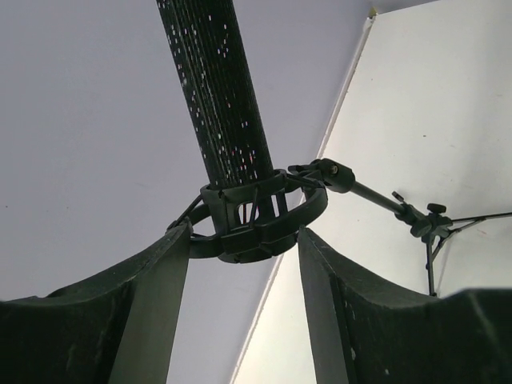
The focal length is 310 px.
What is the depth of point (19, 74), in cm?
35.3
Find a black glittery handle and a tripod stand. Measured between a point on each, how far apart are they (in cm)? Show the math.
Black glittery handle: at (202, 27), depth ~ 14.8 cm
Tripod stand: at (430, 226), depth ~ 40.9 cm
Gap in the image plane ~ 28.1 cm
Depth gap = 40.9 - 14.8 = 26.1 cm
Straight-line distance = sqrt(gap in the image plane**2 + depth gap**2) = sqrt(28.1**2 + 26.1**2) = 38.4 cm
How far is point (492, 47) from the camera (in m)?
0.478
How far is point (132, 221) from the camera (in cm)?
46.9
